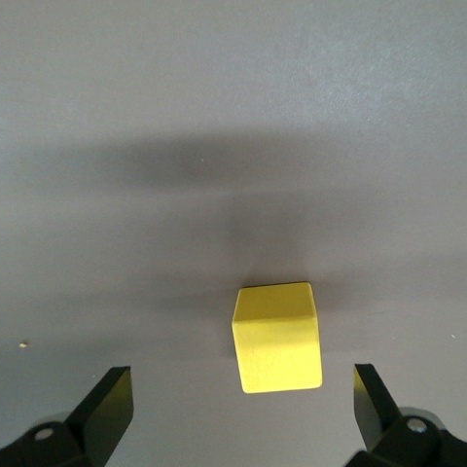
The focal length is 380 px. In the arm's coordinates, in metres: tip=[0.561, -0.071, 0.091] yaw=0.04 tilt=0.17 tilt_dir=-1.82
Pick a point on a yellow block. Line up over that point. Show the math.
Yellow block: at (277, 337)
Where the gripper would land: (255, 297)
Offset right in the picture: about 0.014 m
Offset up in the picture: about -0.016 m
Picture right, in the arm's axes = (cos(yaw), sin(yaw)) = (cos(0.04), sin(0.04)) = (0.999, 0.040)
Picture up, in the arm's axes = (-sin(yaw), cos(yaw)) = (-0.040, 0.999)
Move = offset right * picture right + offset up * picture up = 0.014 * (0.999, 0.040) + (-0.016) * (-0.040, 0.999) = (0.015, -0.015) m
Target = tip + move = (0.561, -0.071) + (0.015, -0.015) = (0.576, -0.086) m
Distance to move = sqrt(0.015^2 + (-0.015)^2) = 0.021 m
Lined up before moving (within 0.02 m)? 0.021 >= 0.02, so no
